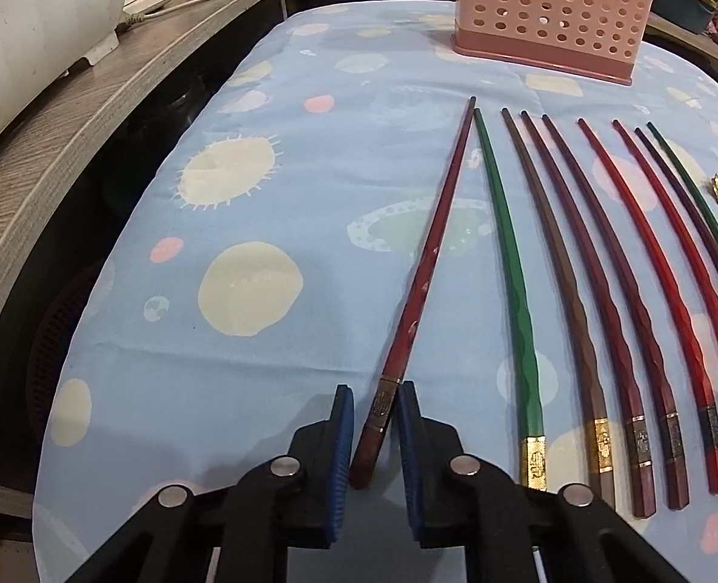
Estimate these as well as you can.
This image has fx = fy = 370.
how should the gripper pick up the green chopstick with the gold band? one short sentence Close the jaws gently across its thick end and lift it straight up without knocking the ones beside it.
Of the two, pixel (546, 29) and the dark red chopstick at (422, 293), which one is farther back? pixel (546, 29)
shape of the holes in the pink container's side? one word round
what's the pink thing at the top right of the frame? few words pink perforated plastic basket
